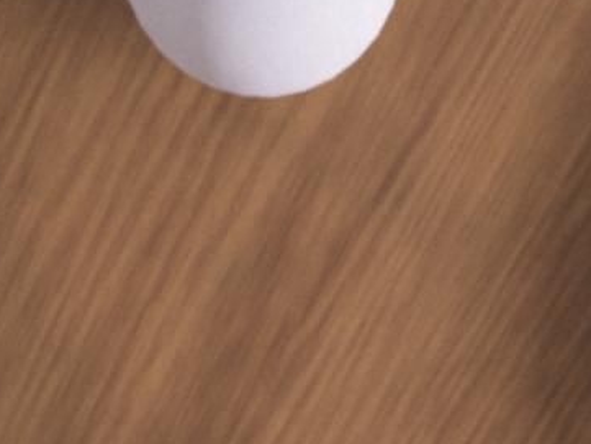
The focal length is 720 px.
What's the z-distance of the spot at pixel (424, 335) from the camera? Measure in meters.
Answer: 0.196
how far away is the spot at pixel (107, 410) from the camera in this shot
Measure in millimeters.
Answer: 193
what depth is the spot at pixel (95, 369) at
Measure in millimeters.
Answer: 190
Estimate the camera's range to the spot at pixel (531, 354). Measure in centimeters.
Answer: 20.0
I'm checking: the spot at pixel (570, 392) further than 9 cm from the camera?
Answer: Yes
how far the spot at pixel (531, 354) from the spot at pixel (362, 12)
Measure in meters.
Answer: 0.113
